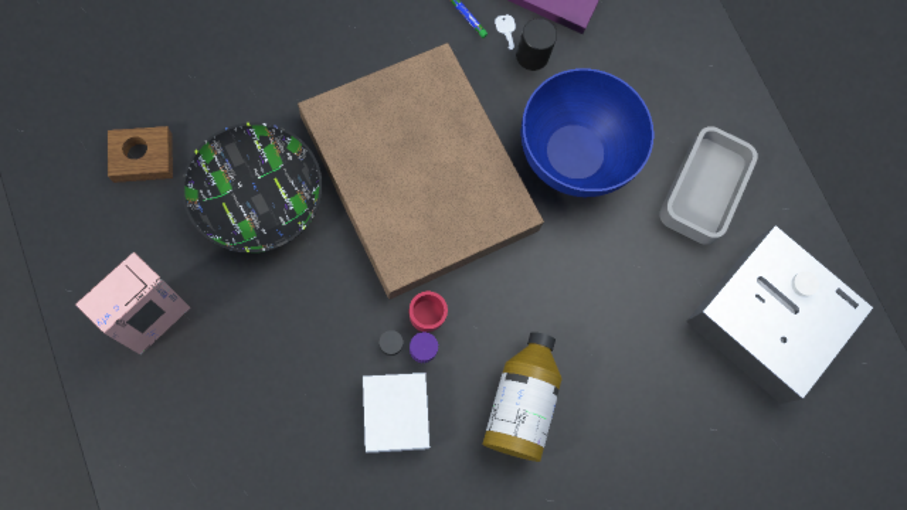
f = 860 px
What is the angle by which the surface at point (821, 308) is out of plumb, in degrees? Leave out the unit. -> 90
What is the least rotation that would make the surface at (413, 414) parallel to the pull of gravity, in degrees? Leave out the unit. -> 90
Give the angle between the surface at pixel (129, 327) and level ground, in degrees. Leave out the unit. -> 90
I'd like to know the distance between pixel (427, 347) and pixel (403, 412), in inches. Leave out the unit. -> 3.2
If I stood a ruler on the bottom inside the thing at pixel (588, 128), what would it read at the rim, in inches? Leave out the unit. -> 2.8
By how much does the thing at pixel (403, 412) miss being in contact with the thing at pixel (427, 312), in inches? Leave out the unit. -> 2.0
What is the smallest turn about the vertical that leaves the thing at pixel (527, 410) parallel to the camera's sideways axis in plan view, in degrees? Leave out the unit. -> 73
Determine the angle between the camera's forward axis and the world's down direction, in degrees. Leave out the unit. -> 16
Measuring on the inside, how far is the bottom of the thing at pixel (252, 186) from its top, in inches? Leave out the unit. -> 1.5
